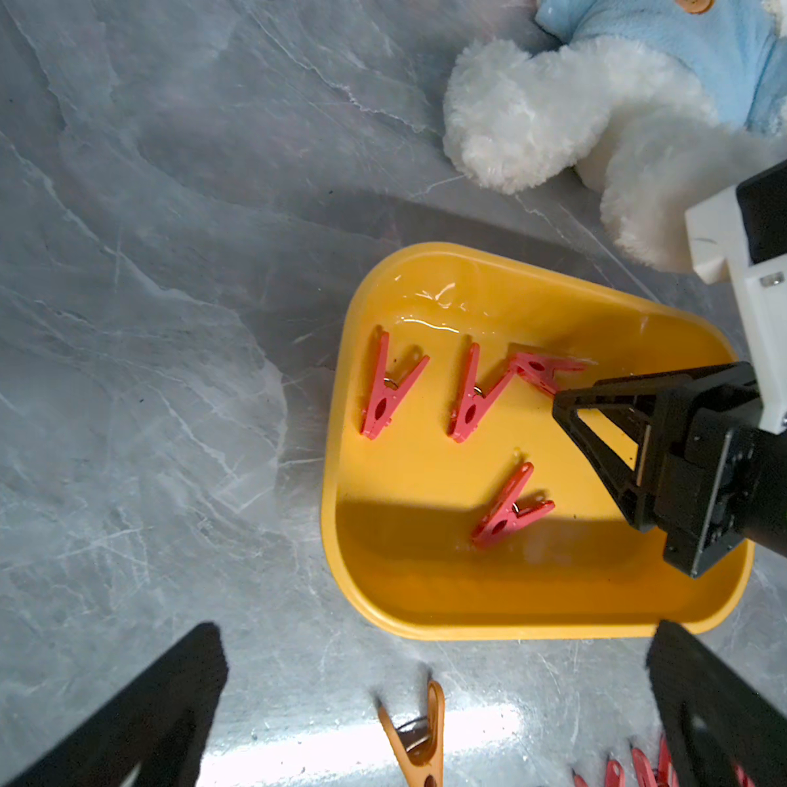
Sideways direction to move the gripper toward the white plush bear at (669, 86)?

right

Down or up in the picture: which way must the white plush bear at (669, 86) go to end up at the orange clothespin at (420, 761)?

down

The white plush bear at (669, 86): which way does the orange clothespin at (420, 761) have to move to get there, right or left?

right

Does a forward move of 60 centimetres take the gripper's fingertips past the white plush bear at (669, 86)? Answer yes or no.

yes

